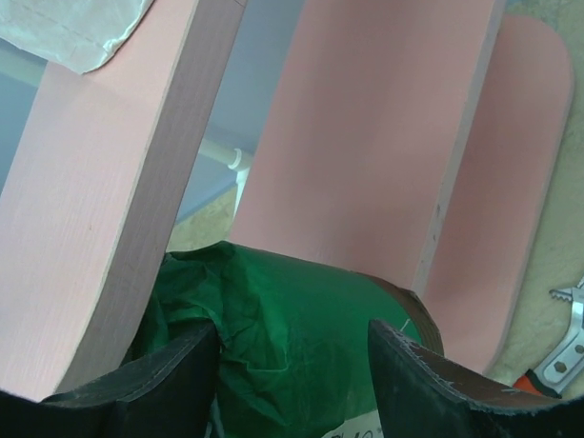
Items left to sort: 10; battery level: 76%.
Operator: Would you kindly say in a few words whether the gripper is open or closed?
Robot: It is open.
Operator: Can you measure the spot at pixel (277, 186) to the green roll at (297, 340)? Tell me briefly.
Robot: About 20.6 centimeters, straight-line.
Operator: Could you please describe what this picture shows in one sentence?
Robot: A gripper's two dark fingers are beside a green roll resting on a pinkish shelf unit, with part of a metal tool visible on the floor to the right.
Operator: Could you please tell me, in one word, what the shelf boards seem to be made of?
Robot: Wood
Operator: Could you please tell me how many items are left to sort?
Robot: There are 10 items left to sort.
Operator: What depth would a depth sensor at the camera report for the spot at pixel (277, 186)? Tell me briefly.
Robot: 33.1 centimeters from the camera.
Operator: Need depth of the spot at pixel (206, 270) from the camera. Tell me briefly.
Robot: Roughly 14.8 centimeters.
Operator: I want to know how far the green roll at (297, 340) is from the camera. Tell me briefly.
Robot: About 13.6 centimeters from the camera.
